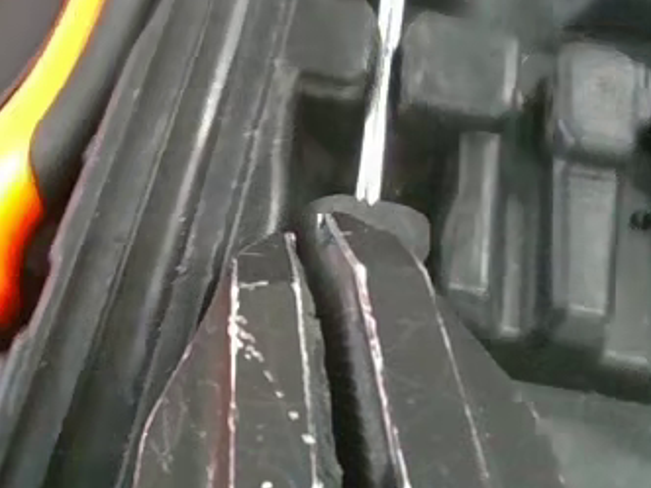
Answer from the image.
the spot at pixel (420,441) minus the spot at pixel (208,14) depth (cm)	-4.9
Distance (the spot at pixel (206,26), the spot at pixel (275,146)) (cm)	2.3
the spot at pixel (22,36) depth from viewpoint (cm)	11.6
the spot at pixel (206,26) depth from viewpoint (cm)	11.5
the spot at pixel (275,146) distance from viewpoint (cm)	10.9
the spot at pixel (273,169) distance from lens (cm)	10.7
